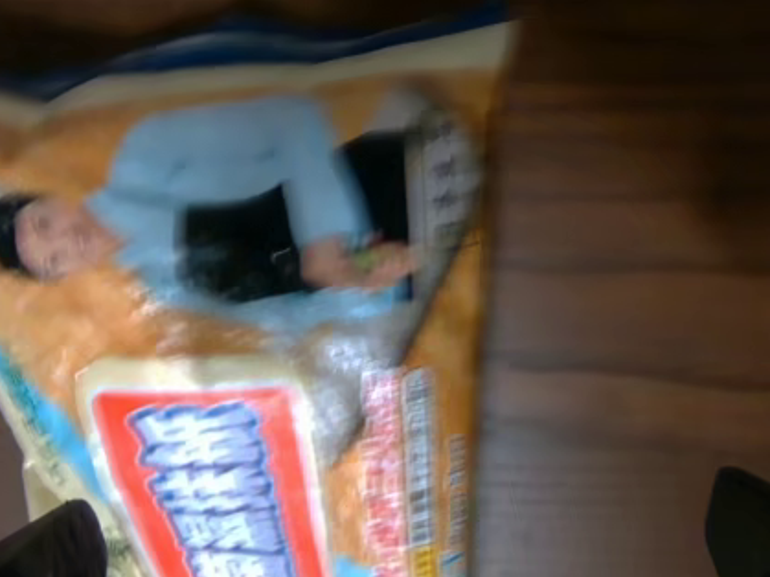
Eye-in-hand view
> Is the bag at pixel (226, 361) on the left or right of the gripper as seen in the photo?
Left
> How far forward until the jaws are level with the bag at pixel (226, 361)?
1.2 inches
